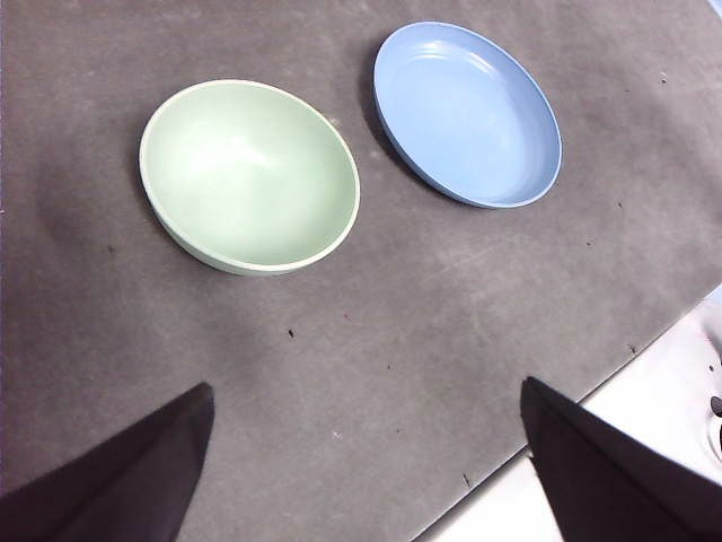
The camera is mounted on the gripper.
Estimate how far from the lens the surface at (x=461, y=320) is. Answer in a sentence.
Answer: In camera coordinates, the surface at (x=461, y=320) has a depth of 410 mm.
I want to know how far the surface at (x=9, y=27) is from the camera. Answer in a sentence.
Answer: The image puts the surface at (x=9, y=27) at a depth of 348 mm.
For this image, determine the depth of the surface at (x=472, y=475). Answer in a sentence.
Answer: The depth at the surface at (x=472, y=475) is 362 mm.
